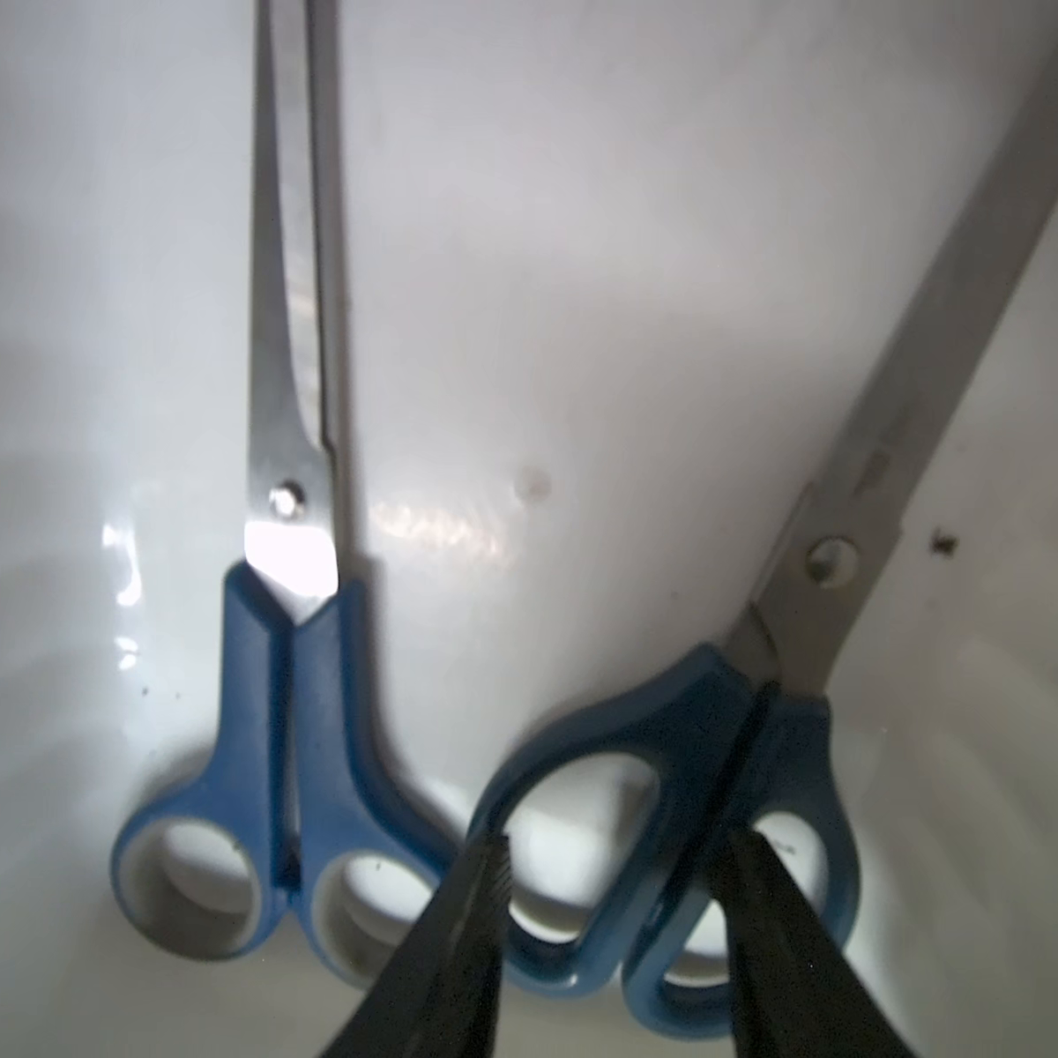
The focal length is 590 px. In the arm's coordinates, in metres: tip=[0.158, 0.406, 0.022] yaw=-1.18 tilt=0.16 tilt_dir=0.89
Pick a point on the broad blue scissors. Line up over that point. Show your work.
Broad blue scissors: pixel (727, 721)
Spot straight below the gripper: (612, 810)
Offset right in the image: about 0.018 m
Offset up in the image: about 0.022 m
Image right, in the arm's axes = (cos(yaw), sin(yaw)) = (cos(-1.18), sin(-1.18)) = (0.381, -0.925)
Image up, in the arm's axes = (-sin(yaw), cos(yaw)) = (0.925, 0.381)
Move = offset right * image right + offset up * image up = 0.018 * (0.381, -0.925) + 0.022 * (0.925, 0.381) = (0.027, -0.008) m
Goal = tip + move = (0.158, 0.406) + (0.027, -0.008) = (0.185, 0.398) m
Distance to move = sqrt(0.027^2 + (-0.008)^2) = 0.028 m
Lined up before the move (within 0.02 m)? 0.028 >= 0.02, so no
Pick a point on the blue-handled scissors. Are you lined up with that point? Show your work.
Blue-handled scissors: pixel (299, 795)
Spot straight below the gripper: (612, 810)
Offset right in the image: about -0.055 m
Offset up in the image: about 0.004 m
Image right, in the arm's axes = (cos(yaw), sin(yaw)) = (cos(-1.18), sin(-1.18)) = (0.381, -0.925)
Image up, in the arm's axes = (-sin(yaw), cos(yaw)) = (0.925, 0.381)
Move = offset right * image right + offset up * image up = -0.055 * (0.381, -0.925) + 0.004 * (0.925, 0.381) = (-0.017, 0.052) m
Goal = tip + move = (0.158, 0.406) + (-0.017, 0.052) = (0.141, 0.458) m
Distance to move = sqrt((-0.017)^2 + 0.052^2) = 0.055 m
Lined up (within 0.02 m)? 0.055 >= 0.02, so no
